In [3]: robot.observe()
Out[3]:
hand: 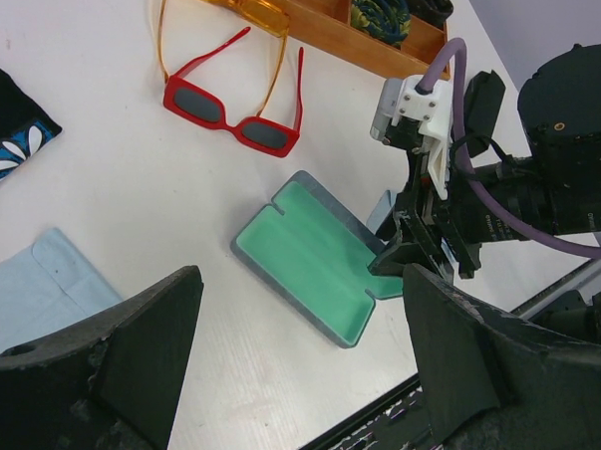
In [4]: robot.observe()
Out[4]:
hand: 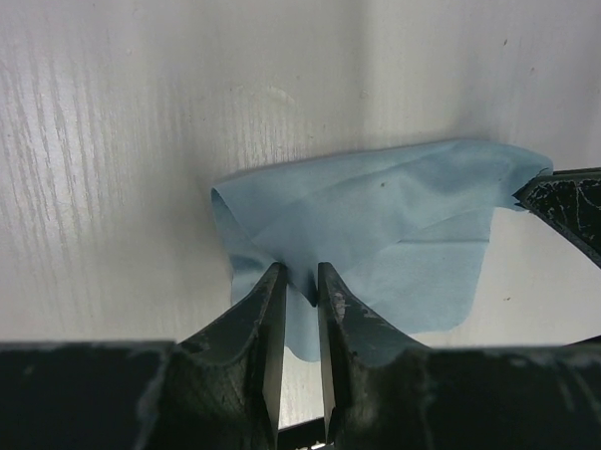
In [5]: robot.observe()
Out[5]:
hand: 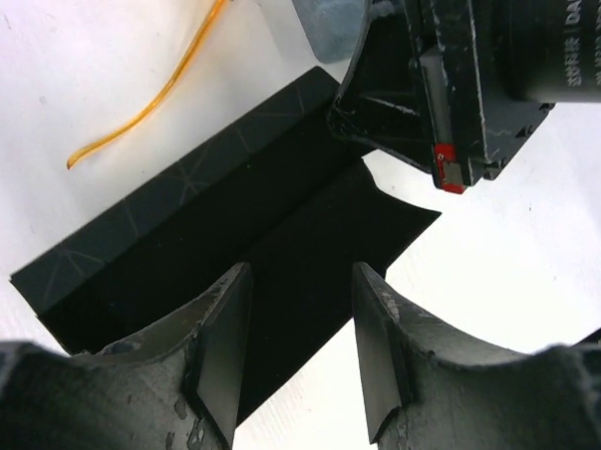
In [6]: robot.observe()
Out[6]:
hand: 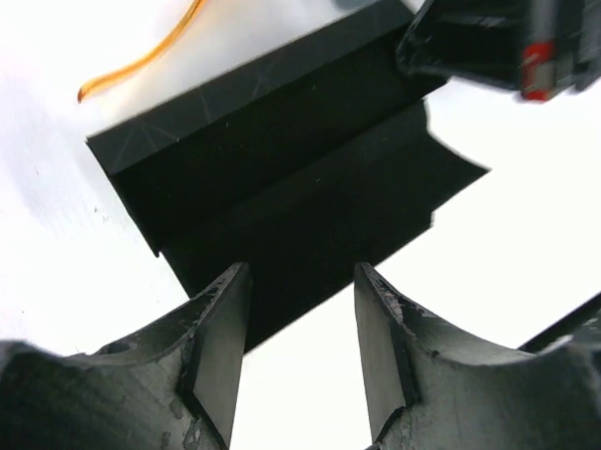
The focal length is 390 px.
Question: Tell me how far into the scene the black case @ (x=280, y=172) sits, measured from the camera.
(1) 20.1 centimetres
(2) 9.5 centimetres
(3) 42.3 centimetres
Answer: (1) 20.1 centimetres

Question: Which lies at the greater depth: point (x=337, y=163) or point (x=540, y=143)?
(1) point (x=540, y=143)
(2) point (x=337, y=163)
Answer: (1) point (x=540, y=143)

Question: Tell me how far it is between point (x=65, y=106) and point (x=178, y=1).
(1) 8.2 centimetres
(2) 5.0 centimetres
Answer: (1) 8.2 centimetres

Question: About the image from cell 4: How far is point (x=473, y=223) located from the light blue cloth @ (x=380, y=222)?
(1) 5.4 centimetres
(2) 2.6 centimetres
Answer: (1) 5.4 centimetres

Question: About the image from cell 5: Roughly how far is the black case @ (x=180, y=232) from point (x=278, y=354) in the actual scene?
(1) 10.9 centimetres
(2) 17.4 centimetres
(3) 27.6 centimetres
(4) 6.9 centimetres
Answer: (4) 6.9 centimetres

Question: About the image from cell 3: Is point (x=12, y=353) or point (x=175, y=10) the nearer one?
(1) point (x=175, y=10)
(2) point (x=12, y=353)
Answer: (2) point (x=12, y=353)

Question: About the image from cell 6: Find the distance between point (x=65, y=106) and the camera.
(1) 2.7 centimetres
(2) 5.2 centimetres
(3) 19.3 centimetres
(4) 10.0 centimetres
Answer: (3) 19.3 centimetres

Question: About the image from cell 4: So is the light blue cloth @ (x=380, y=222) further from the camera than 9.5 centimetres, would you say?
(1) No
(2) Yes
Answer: (2) Yes

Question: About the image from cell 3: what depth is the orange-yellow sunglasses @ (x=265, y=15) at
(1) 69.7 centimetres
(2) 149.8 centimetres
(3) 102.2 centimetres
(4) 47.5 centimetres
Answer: (4) 47.5 centimetres

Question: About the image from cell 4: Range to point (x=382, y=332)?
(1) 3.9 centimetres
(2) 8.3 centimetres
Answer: (2) 8.3 centimetres

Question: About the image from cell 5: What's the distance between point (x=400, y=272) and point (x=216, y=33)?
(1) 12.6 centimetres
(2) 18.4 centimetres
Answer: (2) 18.4 centimetres

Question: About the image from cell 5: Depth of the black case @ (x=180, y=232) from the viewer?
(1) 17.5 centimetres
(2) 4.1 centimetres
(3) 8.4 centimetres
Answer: (1) 17.5 centimetres

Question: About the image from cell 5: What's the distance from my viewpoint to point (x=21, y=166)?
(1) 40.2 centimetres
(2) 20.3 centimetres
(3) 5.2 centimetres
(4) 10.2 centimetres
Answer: (2) 20.3 centimetres

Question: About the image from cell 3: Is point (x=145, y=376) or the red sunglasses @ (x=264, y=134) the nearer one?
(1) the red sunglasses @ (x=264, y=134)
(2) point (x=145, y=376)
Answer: (2) point (x=145, y=376)

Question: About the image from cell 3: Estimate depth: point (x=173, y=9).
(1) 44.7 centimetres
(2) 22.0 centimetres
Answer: (1) 44.7 centimetres

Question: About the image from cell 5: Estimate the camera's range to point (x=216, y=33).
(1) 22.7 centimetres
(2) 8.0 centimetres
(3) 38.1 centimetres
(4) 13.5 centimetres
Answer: (1) 22.7 centimetres

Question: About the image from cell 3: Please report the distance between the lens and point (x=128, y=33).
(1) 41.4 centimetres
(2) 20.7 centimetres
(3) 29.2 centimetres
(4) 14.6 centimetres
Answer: (1) 41.4 centimetres

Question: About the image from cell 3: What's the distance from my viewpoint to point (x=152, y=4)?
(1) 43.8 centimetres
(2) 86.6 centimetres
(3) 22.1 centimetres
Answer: (1) 43.8 centimetres

